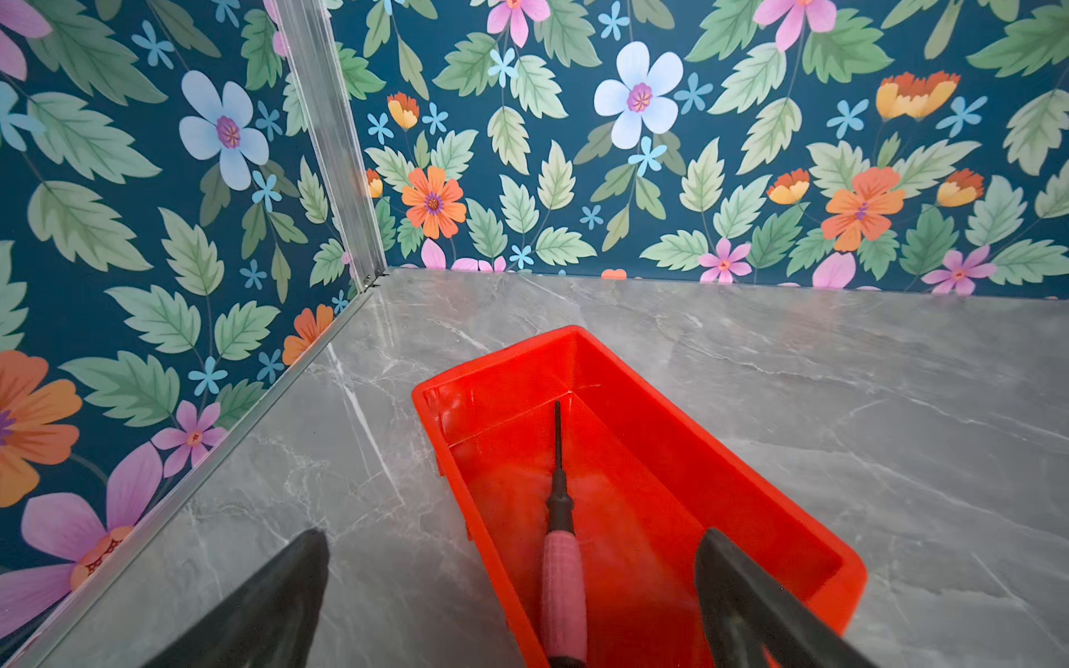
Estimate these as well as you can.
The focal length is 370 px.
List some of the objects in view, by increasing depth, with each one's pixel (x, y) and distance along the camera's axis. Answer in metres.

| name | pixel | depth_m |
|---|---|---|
| screwdriver with red handle | [564, 621] | 0.164 |
| red plastic bin | [647, 481] | 0.241 |

